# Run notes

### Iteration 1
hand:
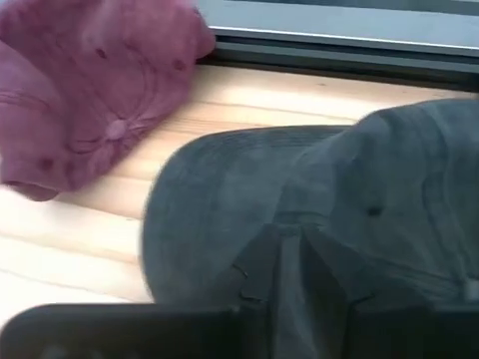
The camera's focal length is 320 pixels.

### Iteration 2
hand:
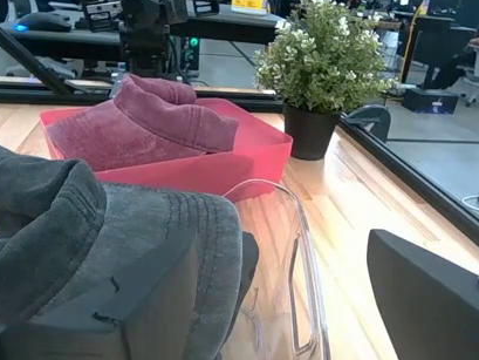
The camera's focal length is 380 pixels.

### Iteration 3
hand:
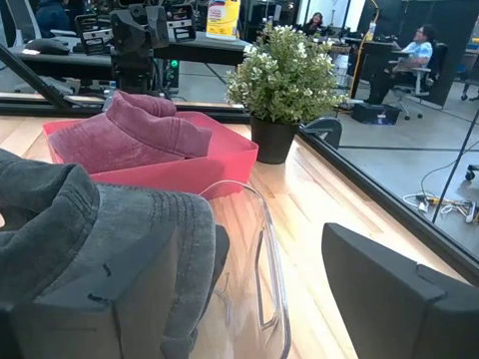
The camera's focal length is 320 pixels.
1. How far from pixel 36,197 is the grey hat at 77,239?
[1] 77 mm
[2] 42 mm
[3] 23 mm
[2] 42 mm
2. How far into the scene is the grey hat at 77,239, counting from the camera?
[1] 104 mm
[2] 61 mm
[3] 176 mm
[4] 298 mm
[3] 176 mm
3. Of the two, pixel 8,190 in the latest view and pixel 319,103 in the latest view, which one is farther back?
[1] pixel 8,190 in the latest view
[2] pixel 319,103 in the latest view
[2] pixel 319,103 in the latest view
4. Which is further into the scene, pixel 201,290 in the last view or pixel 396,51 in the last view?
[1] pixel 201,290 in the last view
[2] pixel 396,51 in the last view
[2] pixel 396,51 in the last view
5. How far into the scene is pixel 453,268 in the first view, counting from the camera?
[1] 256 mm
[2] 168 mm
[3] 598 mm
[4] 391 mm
[2] 168 mm
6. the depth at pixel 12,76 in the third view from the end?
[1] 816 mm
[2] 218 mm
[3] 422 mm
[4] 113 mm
[2] 218 mm
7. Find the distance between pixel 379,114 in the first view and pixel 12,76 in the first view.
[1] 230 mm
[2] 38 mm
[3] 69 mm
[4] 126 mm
[1] 230 mm
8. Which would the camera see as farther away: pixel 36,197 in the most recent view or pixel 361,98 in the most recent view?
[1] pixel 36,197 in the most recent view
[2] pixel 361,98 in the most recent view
[2] pixel 361,98 in the most recent view
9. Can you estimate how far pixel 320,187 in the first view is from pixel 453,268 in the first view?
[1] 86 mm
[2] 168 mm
[1] 86 mm
